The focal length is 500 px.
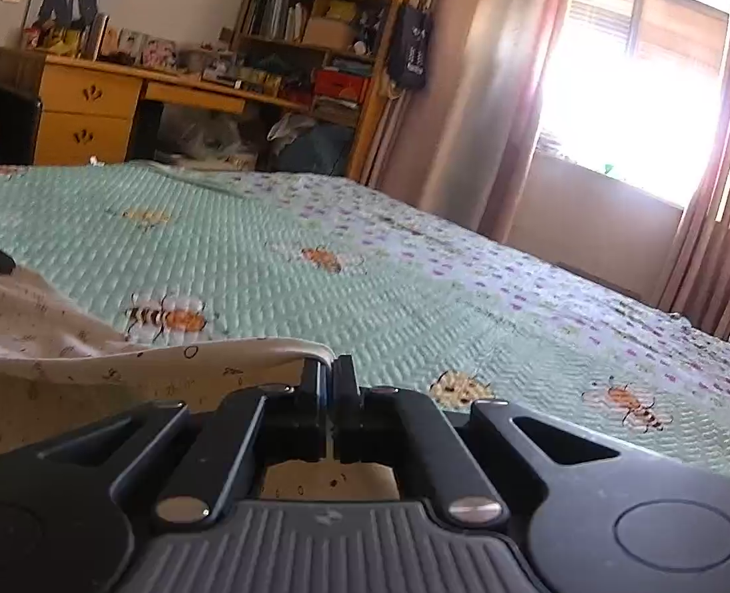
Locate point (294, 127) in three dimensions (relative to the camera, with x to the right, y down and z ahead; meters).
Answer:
(-0.360, -0.873, 2.456)

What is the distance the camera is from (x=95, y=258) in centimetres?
58.2

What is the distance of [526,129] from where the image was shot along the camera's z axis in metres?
2.270

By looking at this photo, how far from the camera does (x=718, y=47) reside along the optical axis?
7.450 feet

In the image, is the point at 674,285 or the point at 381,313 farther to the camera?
the point at 674,285

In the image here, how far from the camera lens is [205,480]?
6.4 centimetres

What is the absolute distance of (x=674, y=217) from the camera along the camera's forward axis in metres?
2.113

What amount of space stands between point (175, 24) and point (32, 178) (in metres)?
1.860

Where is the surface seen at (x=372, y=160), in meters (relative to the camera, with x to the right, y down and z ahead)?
(0.043, -0.692, 2.480)

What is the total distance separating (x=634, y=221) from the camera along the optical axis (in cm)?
221.8

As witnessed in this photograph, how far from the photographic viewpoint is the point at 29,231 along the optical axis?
0.575 meters

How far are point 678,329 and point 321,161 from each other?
1.807 metres

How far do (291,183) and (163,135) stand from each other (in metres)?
1.061

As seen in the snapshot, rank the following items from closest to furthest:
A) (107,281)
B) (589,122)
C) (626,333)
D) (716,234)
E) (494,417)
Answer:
1. (494,417)
2. (107,281)
3. (626,333)
4. (716,234)
5. (589,122)

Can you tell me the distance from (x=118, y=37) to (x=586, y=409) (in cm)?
232.0

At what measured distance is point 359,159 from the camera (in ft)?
8.006

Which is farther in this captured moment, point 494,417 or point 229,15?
point 229,15

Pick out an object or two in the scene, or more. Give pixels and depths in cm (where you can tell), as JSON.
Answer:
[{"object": "mint quilted bedspread", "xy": [397, 279], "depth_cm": 90.9}, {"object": "bookshelf", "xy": [330, 13], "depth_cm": 236.6}, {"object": "wooden desk", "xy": [97, 99], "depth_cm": 144.8}, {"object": "bright window", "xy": [630, 66]}, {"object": "cream garment", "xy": [17, 326]}]
